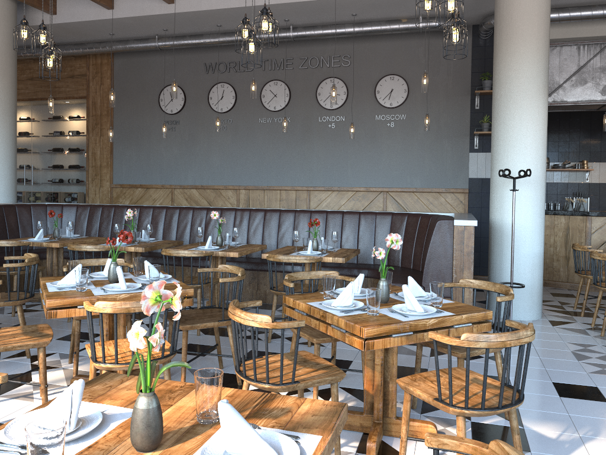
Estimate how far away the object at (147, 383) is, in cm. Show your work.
Edges: (155, 281), (159, 444)
Physical span ≈ 39.9 cm
Apparent span = √((159 − 155)² + (444 − 281)²) = 163 px
Focal length ≈ 520 px
Depth = focal length × physical span ÷ apparent span = 520 × 39.9 ÷ 163 = 127.3 cm
